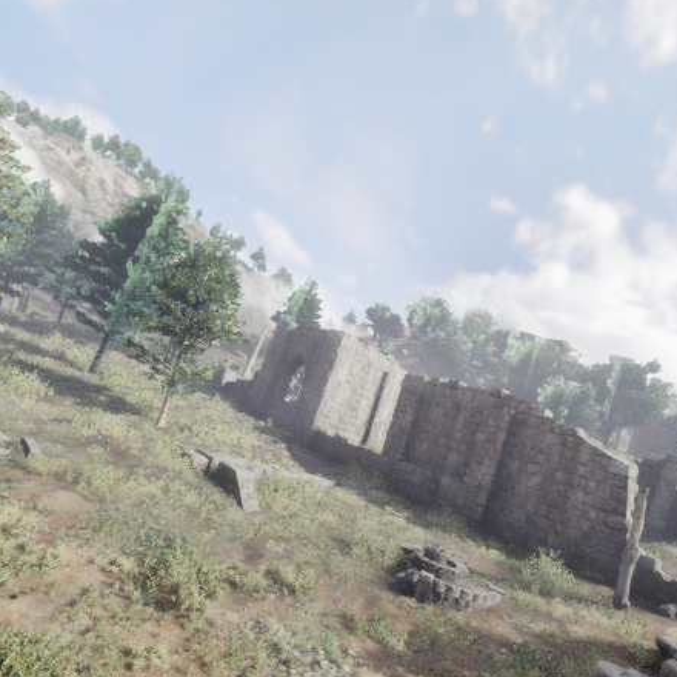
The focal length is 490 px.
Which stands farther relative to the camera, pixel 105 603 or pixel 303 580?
pixel 303 580

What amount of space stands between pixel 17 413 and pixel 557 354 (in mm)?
56463

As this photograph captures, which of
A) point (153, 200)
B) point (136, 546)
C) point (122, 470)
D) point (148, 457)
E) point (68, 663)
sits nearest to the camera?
point (68, 663)

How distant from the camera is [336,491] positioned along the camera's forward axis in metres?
19.9

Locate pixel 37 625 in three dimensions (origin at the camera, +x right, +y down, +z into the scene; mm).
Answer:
(-4728, 4573, 7647)

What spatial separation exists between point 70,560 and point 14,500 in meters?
2.53

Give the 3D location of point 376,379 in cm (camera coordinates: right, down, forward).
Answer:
(251, 282, 3144)

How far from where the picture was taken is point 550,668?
31.5 feet

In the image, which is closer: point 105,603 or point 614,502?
point 105,603

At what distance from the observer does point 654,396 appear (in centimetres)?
5390

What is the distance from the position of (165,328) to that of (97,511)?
372 inches

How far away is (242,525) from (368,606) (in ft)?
14.7

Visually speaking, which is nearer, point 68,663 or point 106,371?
point 68,663

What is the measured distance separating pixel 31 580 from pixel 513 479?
16.8 metres

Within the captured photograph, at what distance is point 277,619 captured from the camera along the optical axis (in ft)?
31.5

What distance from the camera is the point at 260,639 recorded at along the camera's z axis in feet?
28.8

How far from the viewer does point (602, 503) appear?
16879 millimetres

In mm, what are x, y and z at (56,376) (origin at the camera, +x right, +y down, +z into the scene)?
(-13152, 1962, 23881)

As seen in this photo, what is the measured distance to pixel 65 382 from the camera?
22.6 m

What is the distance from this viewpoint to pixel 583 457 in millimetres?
17911

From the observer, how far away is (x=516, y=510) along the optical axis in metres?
18.9

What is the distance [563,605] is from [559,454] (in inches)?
260

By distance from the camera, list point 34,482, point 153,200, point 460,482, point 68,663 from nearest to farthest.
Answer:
point 68,663 → point 34,482 → point 460,482 → point 153,200
